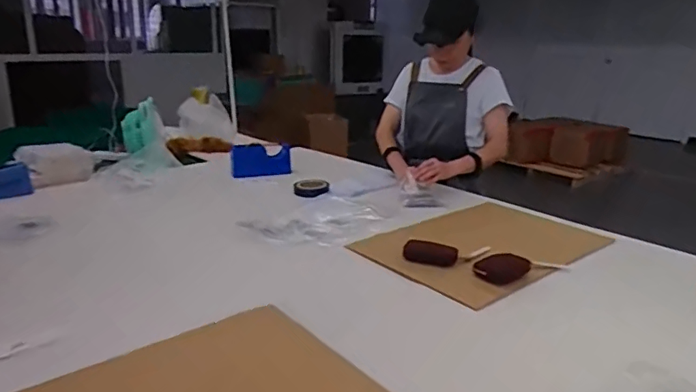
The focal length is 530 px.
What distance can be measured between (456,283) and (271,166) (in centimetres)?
91.2

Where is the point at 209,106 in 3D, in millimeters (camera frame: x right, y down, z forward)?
(-574, -371, 2178)

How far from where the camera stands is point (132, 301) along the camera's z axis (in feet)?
5.024

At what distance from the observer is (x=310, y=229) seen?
128.1 centimetres

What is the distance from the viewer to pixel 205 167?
1.758 m

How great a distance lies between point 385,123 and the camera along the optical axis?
176.3cm

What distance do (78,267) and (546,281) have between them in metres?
1.184

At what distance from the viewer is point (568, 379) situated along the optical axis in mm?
828

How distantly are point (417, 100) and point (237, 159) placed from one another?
63.1 cm

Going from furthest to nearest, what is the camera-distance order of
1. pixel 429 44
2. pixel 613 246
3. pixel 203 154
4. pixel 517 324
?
1. pixel 203 154
2. pixel 429 44
3. pixel 613 246
4. pixel 517 324

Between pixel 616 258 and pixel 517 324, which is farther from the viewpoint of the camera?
pixel 616 258

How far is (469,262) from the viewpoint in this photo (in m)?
1.139

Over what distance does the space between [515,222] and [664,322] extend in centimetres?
38.0

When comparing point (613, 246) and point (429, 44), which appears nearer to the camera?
point (613, 246)

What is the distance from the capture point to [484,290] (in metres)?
1.016

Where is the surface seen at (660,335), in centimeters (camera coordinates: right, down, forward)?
(52.8, 23.6, 89.1)

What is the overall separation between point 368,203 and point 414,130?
380 millimetres

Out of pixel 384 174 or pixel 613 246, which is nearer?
pixel 613 246

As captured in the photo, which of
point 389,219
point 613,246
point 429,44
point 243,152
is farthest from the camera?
point 243,152

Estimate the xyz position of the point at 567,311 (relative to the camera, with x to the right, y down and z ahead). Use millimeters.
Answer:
(388, 204, 934)

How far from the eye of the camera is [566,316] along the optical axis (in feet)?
3.030

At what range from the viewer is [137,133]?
203.7cm

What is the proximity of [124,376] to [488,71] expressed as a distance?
133.0cm
